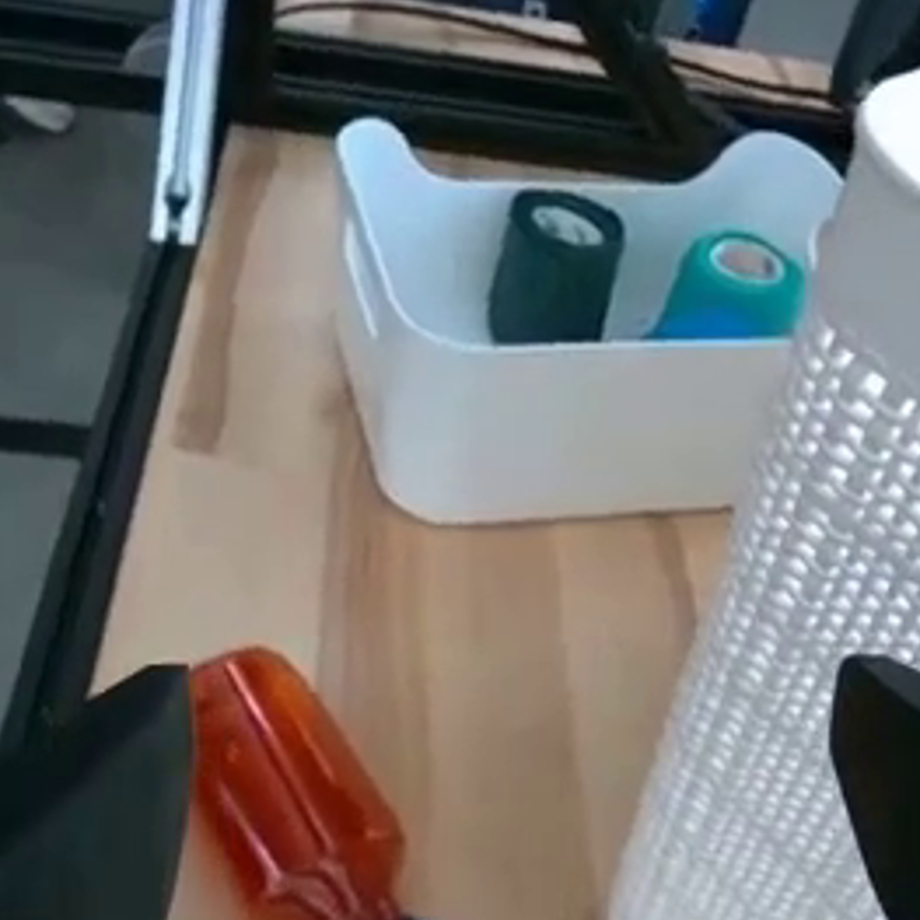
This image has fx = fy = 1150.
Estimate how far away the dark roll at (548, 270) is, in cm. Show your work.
Physical size ≈ 4.6 cm
Endpoints: (496, 259), (613, 284)
Size in pixels = √((613 - 496)² + (284 - 259)²) = 120 px
Depth = focal length · physical size / size in pixels = 1150 · 4.6 / 120 = 44.1 cm
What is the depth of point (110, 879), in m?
0.08
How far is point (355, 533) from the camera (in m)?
0.38
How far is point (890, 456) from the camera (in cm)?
14.9
